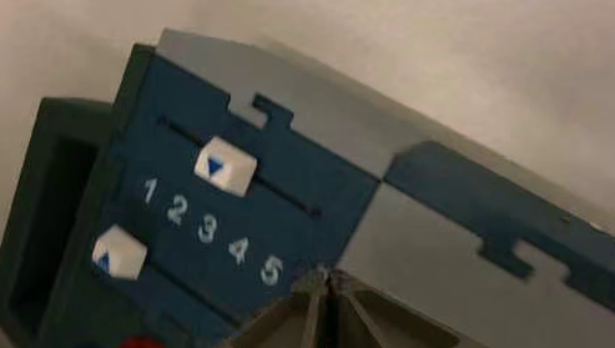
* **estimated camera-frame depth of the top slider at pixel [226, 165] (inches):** 7.4
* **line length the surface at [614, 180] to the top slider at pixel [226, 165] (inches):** 6.5
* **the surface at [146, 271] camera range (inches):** 8.7
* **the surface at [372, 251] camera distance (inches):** 7.2
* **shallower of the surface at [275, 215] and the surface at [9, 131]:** surface at [275, 215]
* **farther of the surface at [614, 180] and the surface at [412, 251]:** surface at [614, 180]
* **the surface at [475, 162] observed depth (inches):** 9.3
